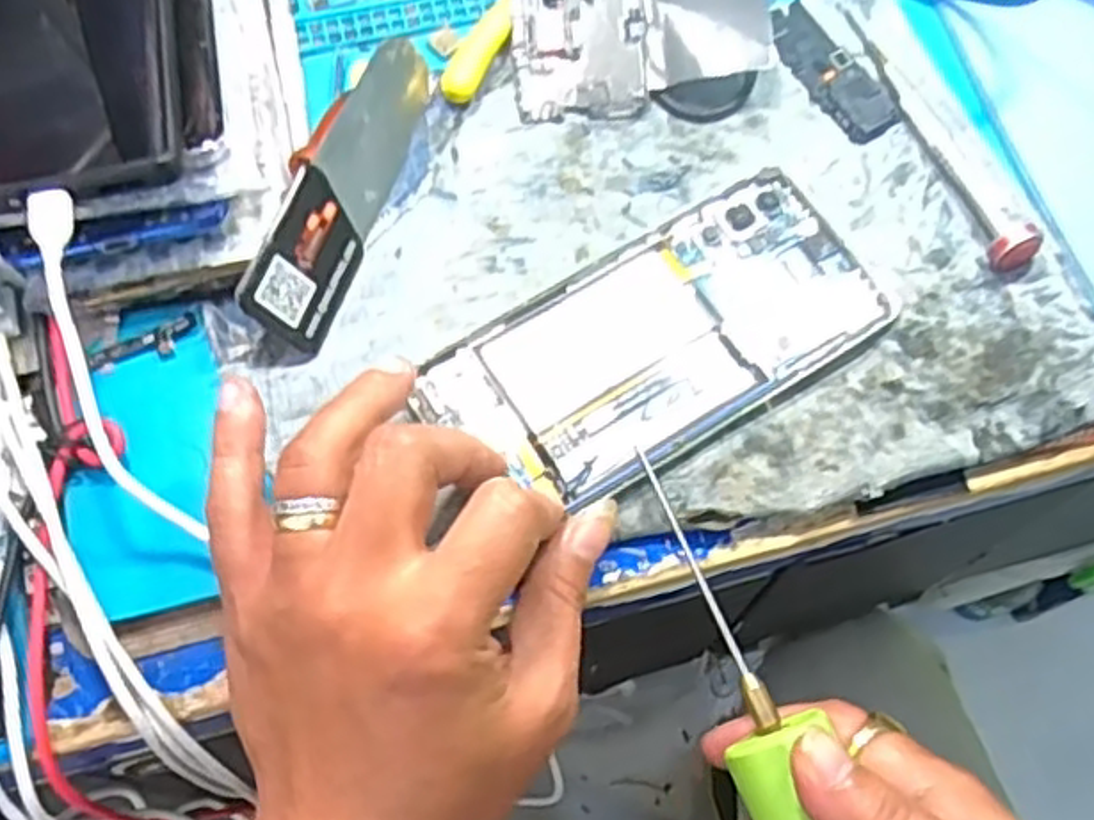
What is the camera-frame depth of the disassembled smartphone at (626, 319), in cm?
33.6
